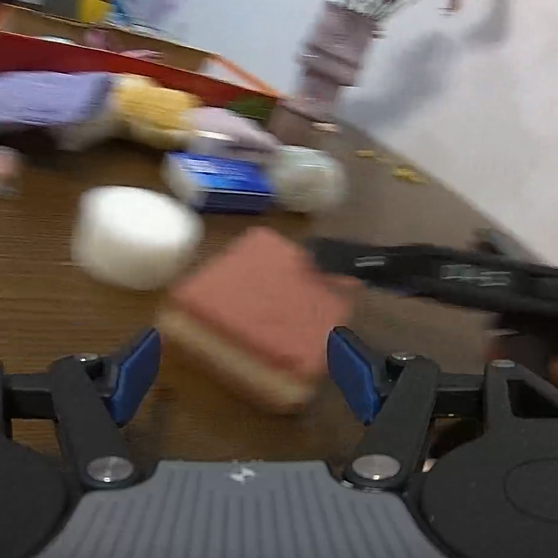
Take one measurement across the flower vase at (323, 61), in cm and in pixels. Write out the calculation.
Actual size ≈ 11.9 cm
Edge pixels: (301, 52), (358, 75)
Apparent size = √((358 - 301)² + (75 - 52)²) = 61 px
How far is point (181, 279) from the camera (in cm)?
25.1
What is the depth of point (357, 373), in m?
0.107
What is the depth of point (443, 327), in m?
0.314
